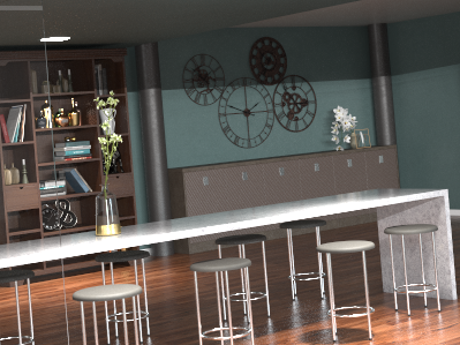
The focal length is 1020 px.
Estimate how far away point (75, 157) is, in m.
9.223
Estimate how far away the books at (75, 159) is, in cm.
923.5
